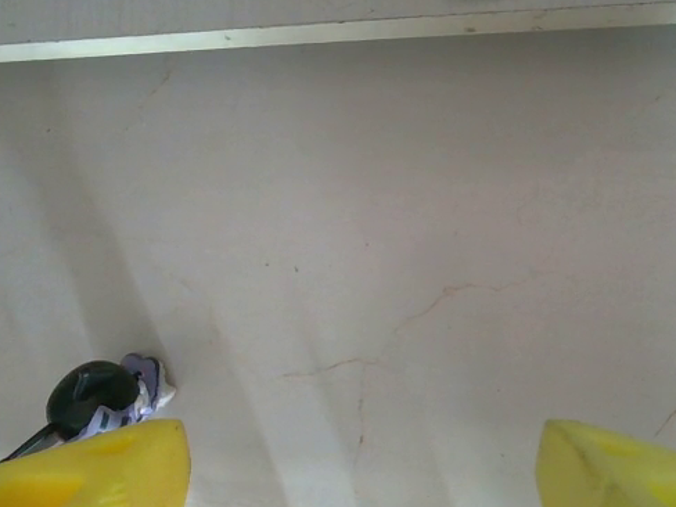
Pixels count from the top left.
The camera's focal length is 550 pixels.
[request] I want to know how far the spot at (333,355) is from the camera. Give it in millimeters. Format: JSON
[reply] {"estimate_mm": 244}
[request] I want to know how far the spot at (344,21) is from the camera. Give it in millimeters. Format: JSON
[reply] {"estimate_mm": 179}
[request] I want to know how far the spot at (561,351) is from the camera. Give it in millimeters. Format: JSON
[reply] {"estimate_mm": 227}
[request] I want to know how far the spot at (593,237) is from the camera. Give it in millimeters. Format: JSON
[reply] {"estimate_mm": 226}
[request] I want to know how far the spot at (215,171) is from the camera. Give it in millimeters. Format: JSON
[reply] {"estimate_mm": 256}
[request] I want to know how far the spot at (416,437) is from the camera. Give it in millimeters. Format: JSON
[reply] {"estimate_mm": 237}
